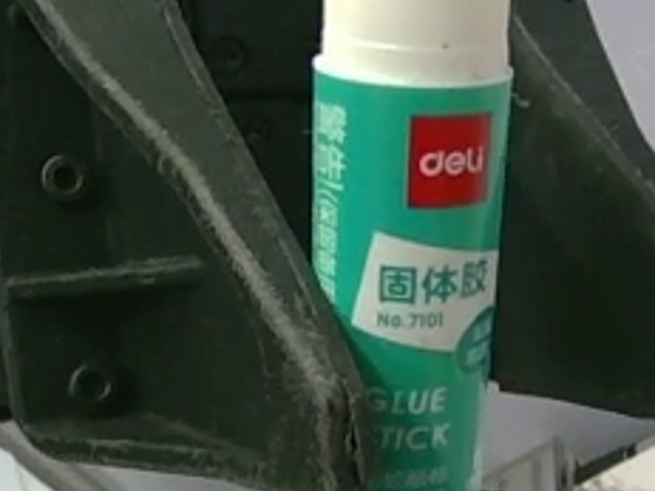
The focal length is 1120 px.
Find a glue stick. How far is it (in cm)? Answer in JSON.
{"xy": [412, 69], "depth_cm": 9.9}
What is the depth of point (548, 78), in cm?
15.3
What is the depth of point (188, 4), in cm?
17.3
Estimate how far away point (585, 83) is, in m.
0.154
